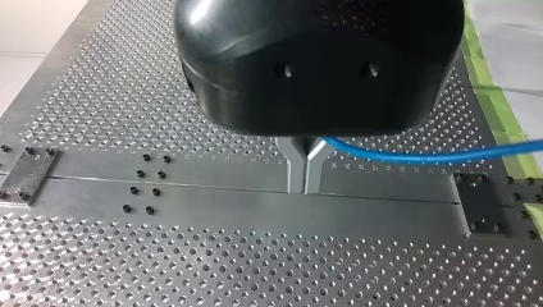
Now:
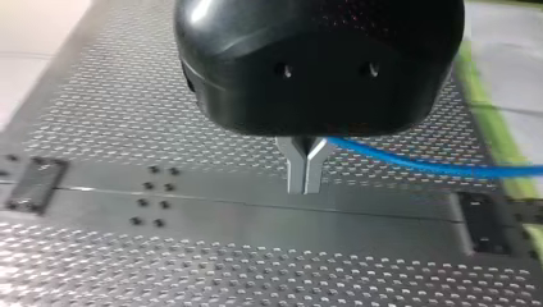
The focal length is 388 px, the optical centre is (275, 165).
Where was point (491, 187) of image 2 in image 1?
[491, 167]
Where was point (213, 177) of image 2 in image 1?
[206, 164]
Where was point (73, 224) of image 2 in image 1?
[64, 212]
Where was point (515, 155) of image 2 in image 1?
[516, 133]
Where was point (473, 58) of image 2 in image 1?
[477, 39]
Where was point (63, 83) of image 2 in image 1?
[60, 75]
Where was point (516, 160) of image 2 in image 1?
[517, 138]
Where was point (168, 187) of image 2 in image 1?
[161, 175]
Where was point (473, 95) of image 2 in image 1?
[475, 76]
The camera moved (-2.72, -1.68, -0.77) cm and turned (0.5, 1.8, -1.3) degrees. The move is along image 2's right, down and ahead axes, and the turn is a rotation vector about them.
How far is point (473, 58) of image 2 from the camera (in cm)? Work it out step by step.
Same point in image 1: (477, 39)
Lens distortion: small
Corrected for the turn = (477, 39) rotated by (-0.5, -1.8, 1.3) degrees = (464, 49)
Parallax in x = 464 - 473 = -9 px, too small to triangulate
Depth ≈ 82.6 cm
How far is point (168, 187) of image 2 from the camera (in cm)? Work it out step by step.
Same point in image 1: (161, 175)
Lens distortion: small
Corrected for the turn = (161, 175) rotated by (-0.5, -1.8, 1.3) degrees = (147, 176)
Parallax in x = 147 - 168 = -21 px
Pixels from centre = 147 - 275 = -128 px
Depth = (focal length × move right - pixels from centre × move ahead) / parallax = (388 × (-2.72) - (-128) × (-0.77)) / (-21) = (-1055.36 - 98.56) / (-21) = -1153.92 / (-21) = 54.9 cm
